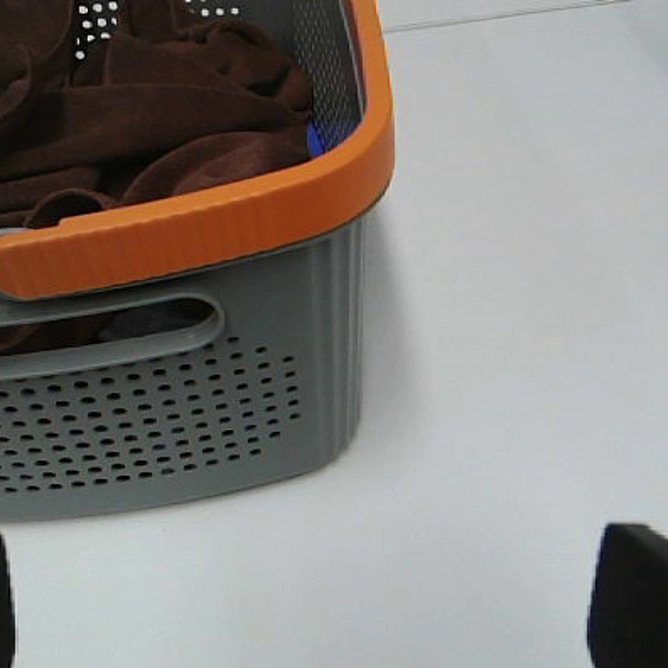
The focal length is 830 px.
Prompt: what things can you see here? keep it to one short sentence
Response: a basket, some brown cloth, a bit of something blue, a white surface and dark gripper tips.

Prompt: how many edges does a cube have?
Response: twelve edges

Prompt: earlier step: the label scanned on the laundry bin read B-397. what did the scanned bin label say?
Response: the label read B-397.

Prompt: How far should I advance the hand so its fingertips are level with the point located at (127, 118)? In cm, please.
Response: 34.3 centimeters along the approach axis.

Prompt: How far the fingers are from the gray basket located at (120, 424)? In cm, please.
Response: approx 24.4 centimeters

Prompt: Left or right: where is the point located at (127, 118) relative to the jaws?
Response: left

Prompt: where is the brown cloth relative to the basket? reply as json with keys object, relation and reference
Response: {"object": "brown cloth", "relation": "in", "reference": "basket"}

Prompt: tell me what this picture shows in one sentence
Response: a gray plastic basket with an orange rim sits on a white surface with brown cloth inside it, and dark gripper tips show at the bottom edges.

